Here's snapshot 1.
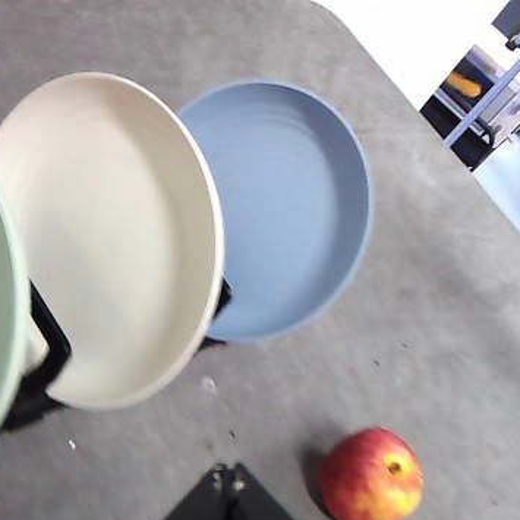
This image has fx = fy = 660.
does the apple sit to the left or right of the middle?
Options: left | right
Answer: right
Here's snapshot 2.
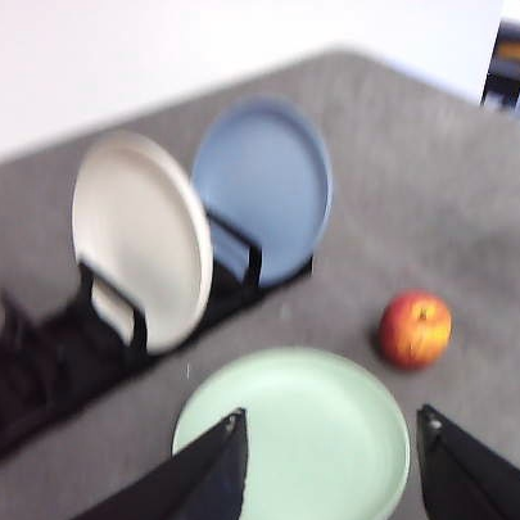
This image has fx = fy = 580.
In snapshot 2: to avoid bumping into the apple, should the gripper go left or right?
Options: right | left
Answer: left
